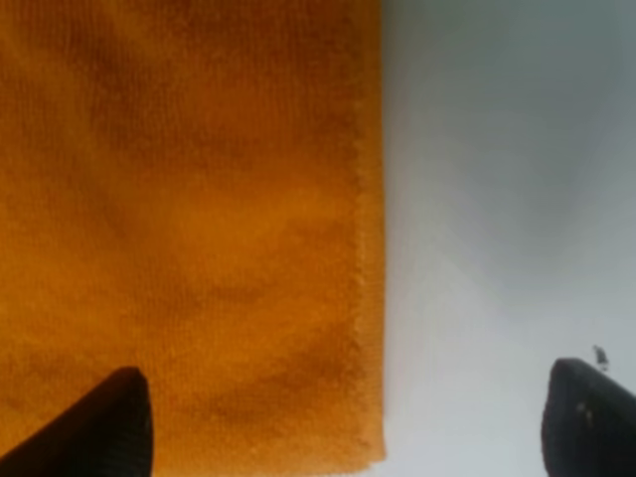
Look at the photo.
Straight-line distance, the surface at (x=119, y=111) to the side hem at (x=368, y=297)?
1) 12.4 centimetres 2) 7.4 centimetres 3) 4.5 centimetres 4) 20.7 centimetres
2

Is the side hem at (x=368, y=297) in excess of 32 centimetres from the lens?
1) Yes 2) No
2

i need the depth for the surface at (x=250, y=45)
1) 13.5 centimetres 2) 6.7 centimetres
1

